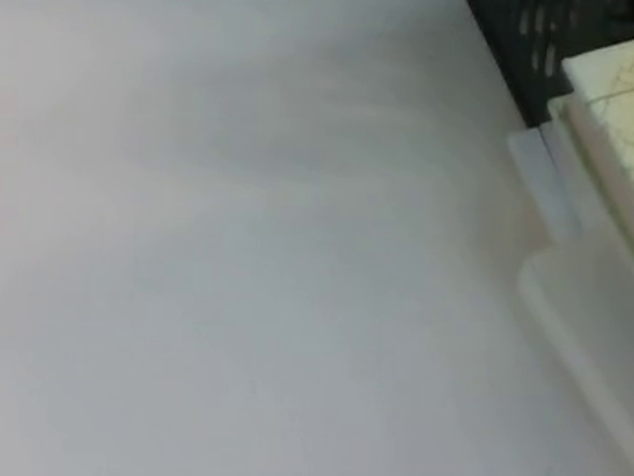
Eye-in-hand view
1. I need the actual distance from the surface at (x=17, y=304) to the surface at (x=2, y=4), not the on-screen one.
Somewhere around 14.6 centimeters.
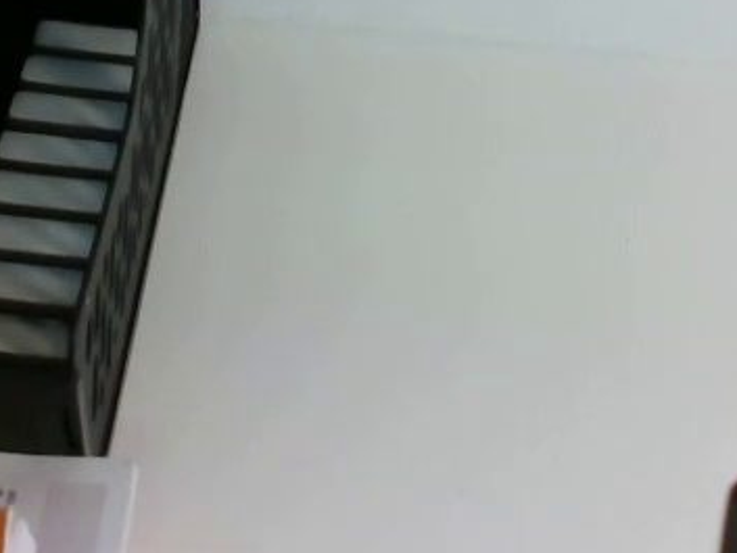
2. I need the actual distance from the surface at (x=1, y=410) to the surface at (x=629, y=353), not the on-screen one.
Somewhere around 24.2 centimeters.
